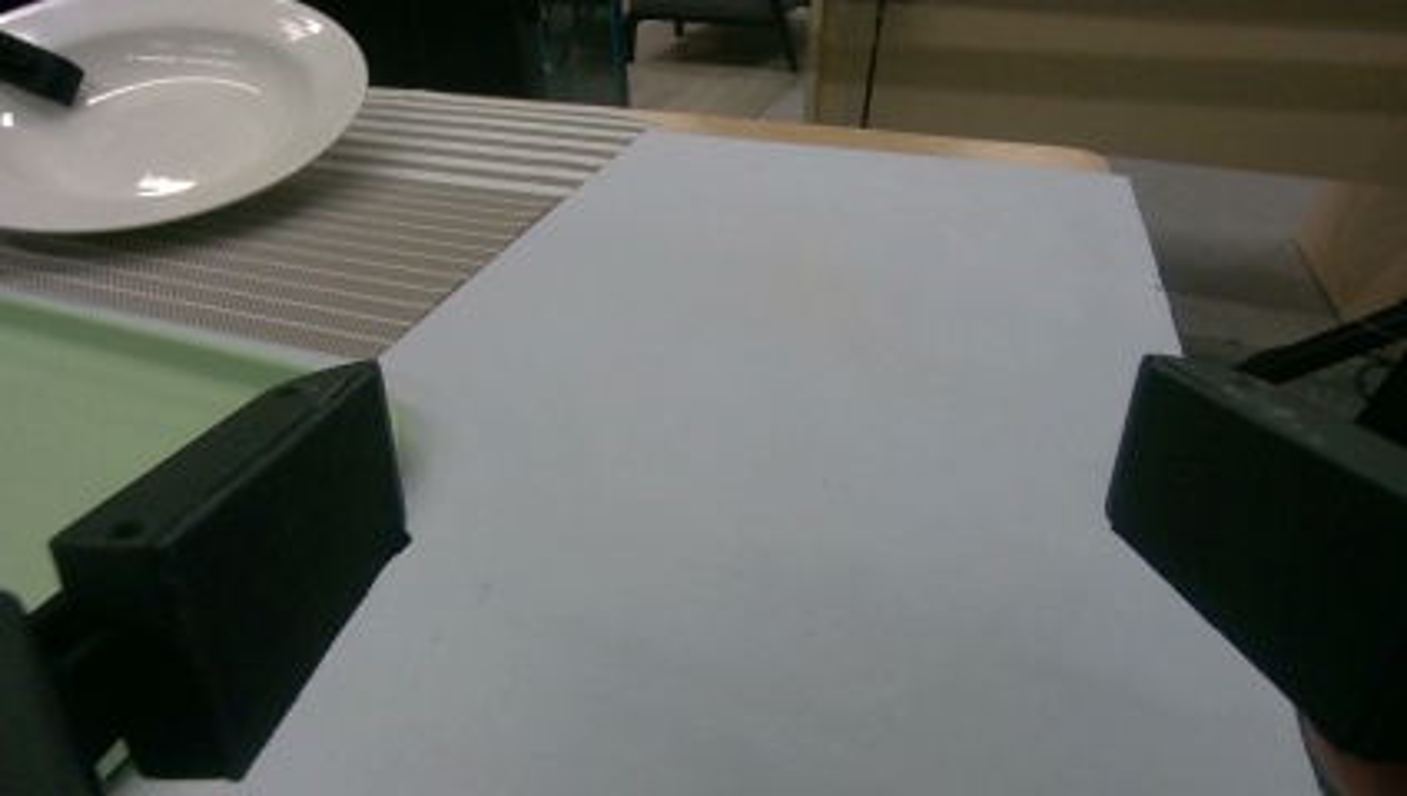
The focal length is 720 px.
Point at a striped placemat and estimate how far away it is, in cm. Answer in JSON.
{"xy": [310, 270], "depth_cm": 31.3}
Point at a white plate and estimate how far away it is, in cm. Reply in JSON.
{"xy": [220, 91], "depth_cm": 42.3}
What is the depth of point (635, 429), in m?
0.228
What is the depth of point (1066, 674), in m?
0.157
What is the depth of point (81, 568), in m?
0.055
